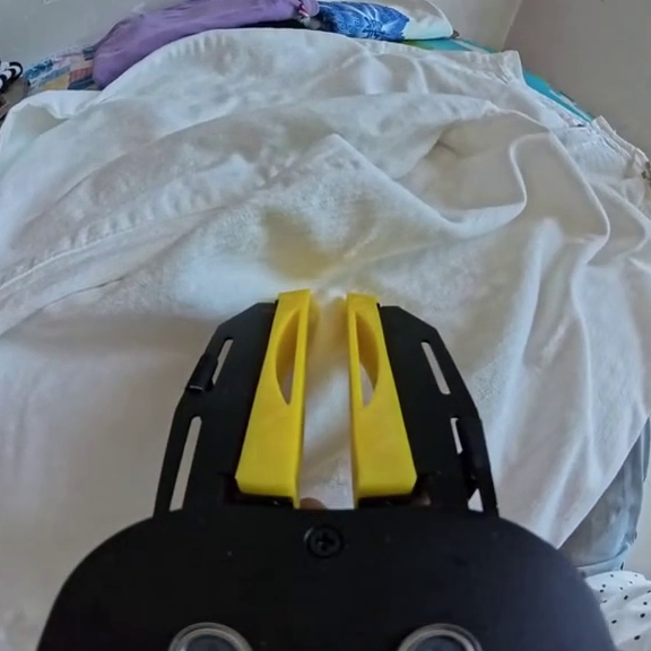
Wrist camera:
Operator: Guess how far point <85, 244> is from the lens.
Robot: Roughly 187 millimetres
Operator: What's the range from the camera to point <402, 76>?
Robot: Roughly 358 millimetres
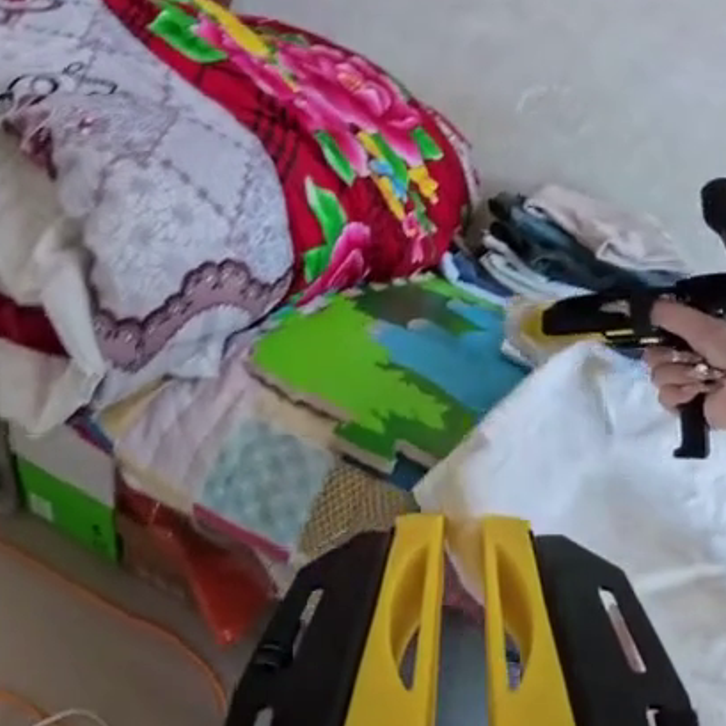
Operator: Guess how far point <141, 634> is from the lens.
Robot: Roughly 908 millimetres
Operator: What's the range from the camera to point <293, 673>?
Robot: Roughly 72 millimetres
